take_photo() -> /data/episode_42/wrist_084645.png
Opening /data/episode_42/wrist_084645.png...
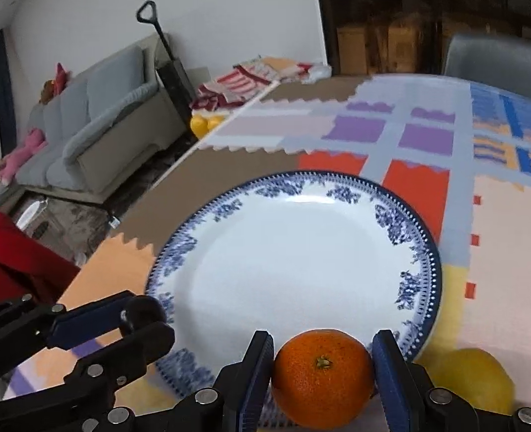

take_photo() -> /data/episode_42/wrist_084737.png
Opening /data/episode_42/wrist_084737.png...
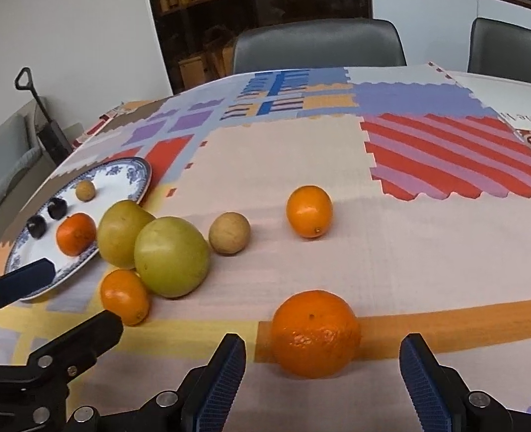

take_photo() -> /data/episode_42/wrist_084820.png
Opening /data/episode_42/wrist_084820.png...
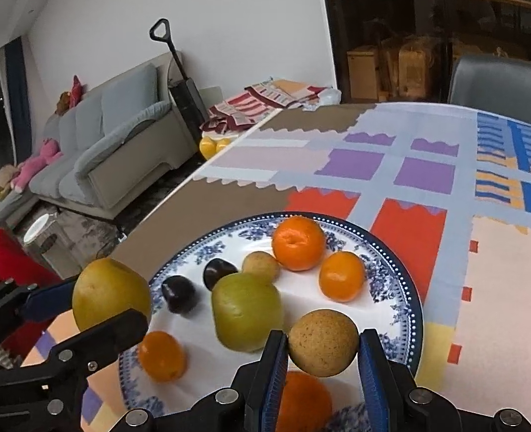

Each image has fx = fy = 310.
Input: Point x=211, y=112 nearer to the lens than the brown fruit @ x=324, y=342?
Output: no
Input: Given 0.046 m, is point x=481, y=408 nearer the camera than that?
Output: no
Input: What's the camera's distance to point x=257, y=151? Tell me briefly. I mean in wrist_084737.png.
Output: That's 0.318 m.
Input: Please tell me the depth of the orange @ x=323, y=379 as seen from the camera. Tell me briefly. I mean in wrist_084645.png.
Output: Somewhere near 0.094 m.
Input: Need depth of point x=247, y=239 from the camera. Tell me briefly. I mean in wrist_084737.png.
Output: That's 0.198 m.
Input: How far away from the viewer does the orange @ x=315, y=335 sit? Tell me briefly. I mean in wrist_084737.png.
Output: Depth: 0.115 m.
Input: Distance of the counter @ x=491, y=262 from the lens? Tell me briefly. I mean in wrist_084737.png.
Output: I'd estimate 0.152 m.
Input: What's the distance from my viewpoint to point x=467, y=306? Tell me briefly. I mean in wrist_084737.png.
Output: Point x=467, y=306 sits about 0.135 m away.
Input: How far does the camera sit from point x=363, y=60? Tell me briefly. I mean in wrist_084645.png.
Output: Estimated at 1.082 m.
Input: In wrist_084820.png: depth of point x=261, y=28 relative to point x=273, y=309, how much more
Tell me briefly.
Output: Point x=261, y=28 is farther by 1.250 m.
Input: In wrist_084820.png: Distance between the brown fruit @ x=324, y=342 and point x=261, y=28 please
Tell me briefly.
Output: The distance is about 1.691 m.
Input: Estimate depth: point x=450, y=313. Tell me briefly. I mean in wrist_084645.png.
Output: Roughly 0.159 m.
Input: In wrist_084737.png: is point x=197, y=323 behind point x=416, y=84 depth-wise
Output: no
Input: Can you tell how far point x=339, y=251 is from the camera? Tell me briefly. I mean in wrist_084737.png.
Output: Point x=339, y=251 sits about 0.188 m away.
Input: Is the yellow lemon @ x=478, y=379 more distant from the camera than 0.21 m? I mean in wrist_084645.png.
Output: no
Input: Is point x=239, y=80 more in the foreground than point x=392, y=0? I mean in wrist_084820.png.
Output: no
